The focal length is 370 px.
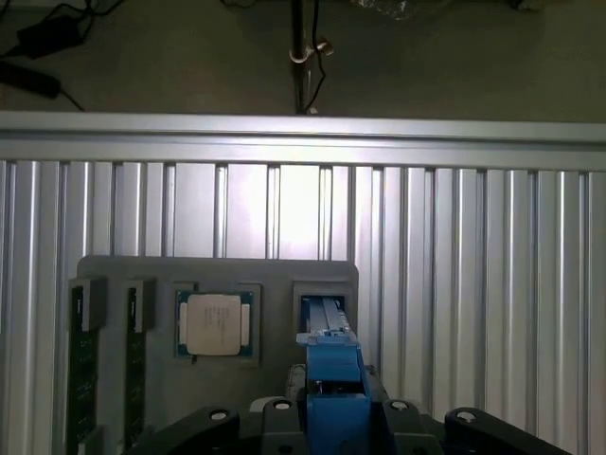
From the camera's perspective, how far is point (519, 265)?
282 millimetres

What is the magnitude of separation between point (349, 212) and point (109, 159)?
0.185 meters

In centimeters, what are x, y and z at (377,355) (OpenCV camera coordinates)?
(5.6, 9.2, 27.7)

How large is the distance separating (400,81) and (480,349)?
1.006 m

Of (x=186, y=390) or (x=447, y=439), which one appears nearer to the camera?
(x=447, y=439)

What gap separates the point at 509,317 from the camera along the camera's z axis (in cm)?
28.0

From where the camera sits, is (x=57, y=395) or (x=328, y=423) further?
(x=57, y=395)

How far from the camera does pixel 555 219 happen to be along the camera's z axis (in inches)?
11.18

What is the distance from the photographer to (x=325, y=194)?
28.1cm

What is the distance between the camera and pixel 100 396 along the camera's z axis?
0.874ft

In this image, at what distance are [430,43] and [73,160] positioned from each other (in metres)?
1.139

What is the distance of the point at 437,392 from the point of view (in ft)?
0.908

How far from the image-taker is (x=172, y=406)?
0.267 meters

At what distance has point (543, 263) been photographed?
0.282m

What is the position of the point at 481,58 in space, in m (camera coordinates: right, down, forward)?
(0.548, -0.531, 1.129)

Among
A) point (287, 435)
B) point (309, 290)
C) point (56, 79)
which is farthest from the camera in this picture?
point (56, 79)

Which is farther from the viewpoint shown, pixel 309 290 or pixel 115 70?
pixel 115 70

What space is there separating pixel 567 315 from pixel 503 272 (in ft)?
0.195

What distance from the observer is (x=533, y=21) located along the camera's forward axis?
3.757ft

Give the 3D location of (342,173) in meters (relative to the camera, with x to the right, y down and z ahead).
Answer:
(0.030, -0.044, 0.281)

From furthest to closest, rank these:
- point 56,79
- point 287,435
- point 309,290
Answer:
point 56,79, point 309,290, point 287,435

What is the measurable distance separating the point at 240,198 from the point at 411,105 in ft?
3.202

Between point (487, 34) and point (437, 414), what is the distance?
1.228 meters
